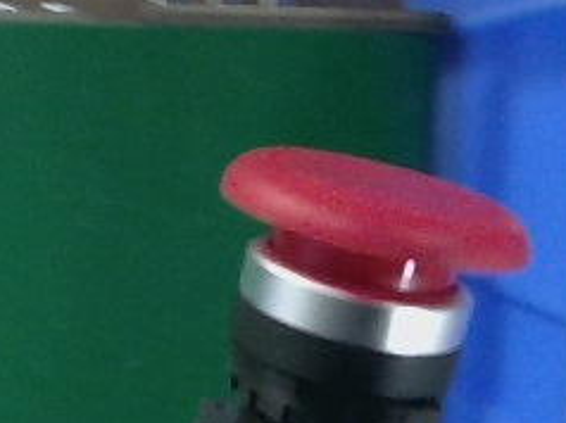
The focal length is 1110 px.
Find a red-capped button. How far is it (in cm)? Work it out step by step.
Pixel: (379, 231)
Opposite edges: (224, 194), (525, 265)
Size in pixels = √((525 - 224)² + (265 - 194)²) = 309 px
Real size ≈ 4.1 cm
Depth = focal length × real size / size in pixels = 1110 × 4.1 / 309 = 14.7 cm
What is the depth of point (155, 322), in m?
0.287
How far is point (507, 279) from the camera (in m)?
0.284
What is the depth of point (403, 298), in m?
0.142
